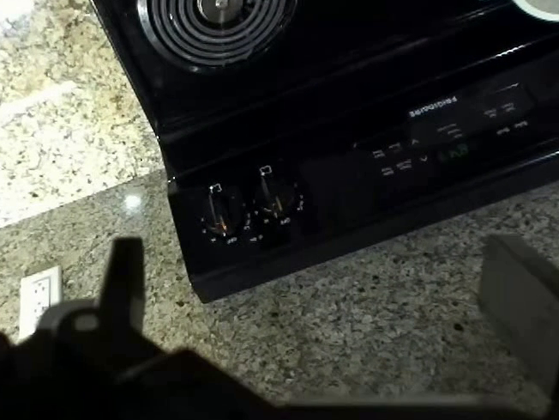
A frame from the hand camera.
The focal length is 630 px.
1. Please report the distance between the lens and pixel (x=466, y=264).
0.843 metres
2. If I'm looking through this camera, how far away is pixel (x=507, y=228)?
0.866 metres
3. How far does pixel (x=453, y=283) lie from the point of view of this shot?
0.829 metres
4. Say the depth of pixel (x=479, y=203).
0.867 metres
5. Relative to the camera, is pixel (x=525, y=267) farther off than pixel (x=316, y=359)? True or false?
false
